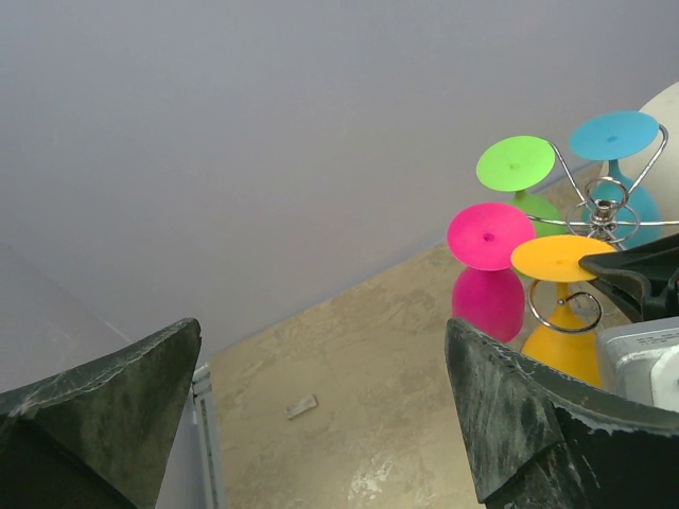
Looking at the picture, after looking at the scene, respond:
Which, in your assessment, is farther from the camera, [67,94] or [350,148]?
[350,148]

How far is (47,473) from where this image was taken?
7.1cm

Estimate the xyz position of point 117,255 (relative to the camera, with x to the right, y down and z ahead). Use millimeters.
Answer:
(-346, -5, 623)

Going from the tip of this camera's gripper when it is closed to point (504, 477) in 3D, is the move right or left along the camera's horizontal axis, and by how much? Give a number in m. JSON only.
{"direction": "right", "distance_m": 0.046}

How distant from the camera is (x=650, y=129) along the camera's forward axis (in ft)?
1.257

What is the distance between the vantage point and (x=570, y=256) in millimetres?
314

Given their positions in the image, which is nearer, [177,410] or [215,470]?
[177,410]

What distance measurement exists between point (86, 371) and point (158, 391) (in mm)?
25

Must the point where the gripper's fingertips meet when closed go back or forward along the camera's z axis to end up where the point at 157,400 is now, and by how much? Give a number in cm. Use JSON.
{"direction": "back", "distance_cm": 3.5}

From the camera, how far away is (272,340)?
31.68 inches

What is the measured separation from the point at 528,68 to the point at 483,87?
0.283 ft

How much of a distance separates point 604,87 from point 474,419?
0.852 metres

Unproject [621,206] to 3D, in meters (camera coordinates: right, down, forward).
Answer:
(0.234, -0.044, 0.345)

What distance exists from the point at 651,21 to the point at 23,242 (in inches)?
41.34

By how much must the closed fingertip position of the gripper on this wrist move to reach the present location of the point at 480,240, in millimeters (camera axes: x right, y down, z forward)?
(130, -41, 224)

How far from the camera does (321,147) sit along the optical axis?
2.081 feet

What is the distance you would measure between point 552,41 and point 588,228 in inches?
17.64

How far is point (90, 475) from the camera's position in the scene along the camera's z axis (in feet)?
0.272

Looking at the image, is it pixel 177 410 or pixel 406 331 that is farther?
pixel 406 331

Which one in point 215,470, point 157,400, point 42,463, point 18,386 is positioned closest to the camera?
point 42,463

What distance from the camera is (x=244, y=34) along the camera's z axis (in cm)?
50.7

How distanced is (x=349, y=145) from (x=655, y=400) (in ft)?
1.825

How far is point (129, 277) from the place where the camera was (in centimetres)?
65.5

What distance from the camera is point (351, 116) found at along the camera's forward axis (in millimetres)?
619

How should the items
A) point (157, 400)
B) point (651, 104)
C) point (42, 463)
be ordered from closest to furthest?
point (42, 463), point (157, 400), point (651, 104)

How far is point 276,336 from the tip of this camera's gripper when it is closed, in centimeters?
68.3

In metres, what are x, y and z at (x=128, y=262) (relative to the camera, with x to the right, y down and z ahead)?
(-0.336, 0.007, 0.638)
